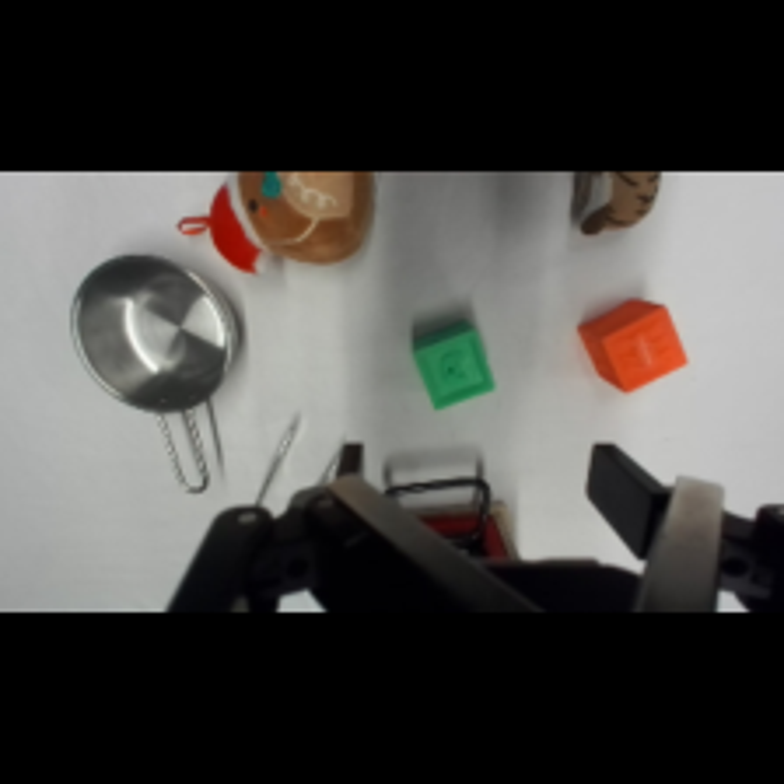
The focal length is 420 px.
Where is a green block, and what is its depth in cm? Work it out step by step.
Location: (453, 362)
Endpoints: (441, 334), (467, 399)
Span in pixels = sqrt((467 - 441)^2 + (399 - 334)^2) = 70 px
Actual span: about 6.2 cm
Depth = focal length * actual span / span in pixels = 420 * 6.2 / 70 = 37.2 cm
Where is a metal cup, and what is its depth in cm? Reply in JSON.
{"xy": [155, 334], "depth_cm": 39.7}
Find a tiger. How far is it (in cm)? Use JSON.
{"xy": [614, 197], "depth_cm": 30.7}
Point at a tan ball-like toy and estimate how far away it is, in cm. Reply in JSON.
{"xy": [313, 211], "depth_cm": 29.2}
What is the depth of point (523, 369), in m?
0.402
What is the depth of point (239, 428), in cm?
42.8
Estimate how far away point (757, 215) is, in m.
0.360
